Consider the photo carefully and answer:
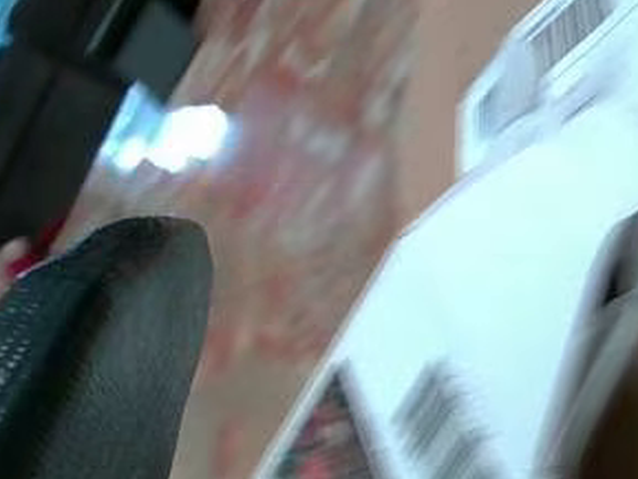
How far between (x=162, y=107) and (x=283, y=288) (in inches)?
16.00

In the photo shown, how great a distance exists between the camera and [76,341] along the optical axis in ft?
0.235

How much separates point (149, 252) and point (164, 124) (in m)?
0.605

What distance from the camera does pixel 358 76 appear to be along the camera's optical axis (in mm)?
361

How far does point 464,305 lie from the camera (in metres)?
0.156

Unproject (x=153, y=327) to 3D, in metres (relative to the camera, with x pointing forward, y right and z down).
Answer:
(0.087, -0.015, 0.008)

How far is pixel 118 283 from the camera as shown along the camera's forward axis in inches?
3.12

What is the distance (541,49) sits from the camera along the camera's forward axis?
207mm

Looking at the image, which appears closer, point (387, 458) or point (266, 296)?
point (387, 458)

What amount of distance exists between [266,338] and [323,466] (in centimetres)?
15.5

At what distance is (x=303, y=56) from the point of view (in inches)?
17.31

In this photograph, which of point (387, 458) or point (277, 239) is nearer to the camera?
point (387, 458)

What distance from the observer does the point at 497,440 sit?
0.121 metres

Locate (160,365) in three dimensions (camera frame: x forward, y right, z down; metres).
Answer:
(0.089, -0.015, 0.012)

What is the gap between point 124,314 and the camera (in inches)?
3.07

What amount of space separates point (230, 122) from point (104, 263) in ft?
1.422

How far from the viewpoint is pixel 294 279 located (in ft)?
1.092

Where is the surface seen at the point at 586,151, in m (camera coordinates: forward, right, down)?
(0.150, 0.045, -0.015)

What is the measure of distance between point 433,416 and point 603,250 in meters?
0.040

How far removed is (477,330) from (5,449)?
0.095 metres
